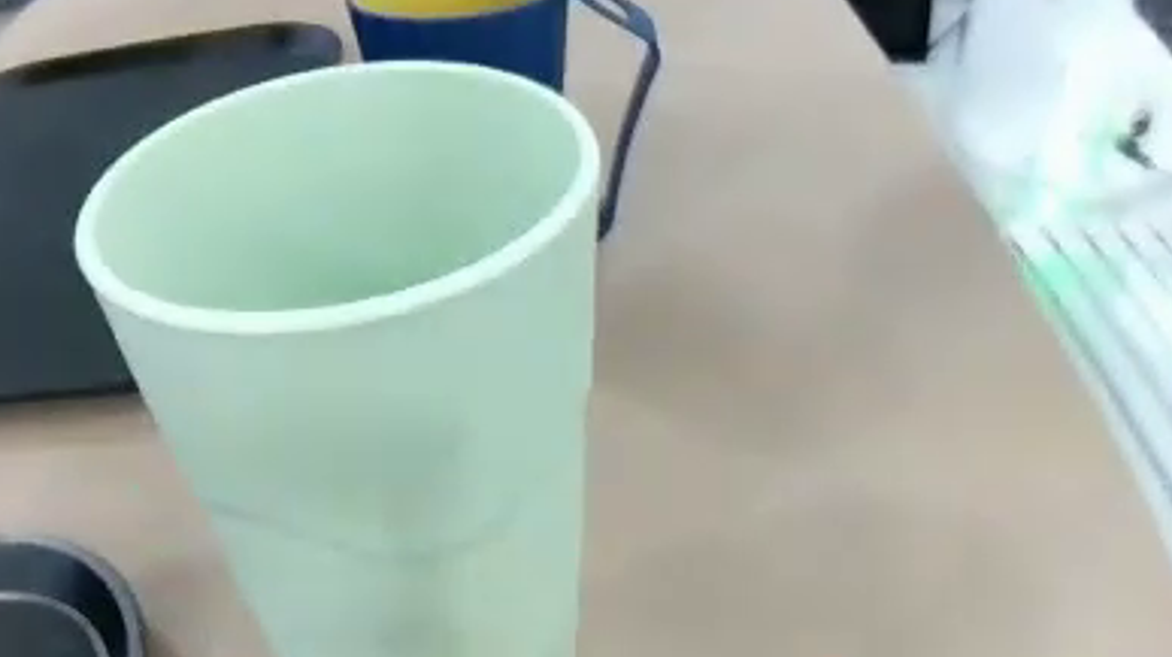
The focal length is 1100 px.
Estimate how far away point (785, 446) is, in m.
0.345
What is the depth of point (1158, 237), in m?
0.654
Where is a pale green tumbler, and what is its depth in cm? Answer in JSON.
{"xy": [361, 449], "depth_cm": 16.3}
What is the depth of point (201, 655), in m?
0.303
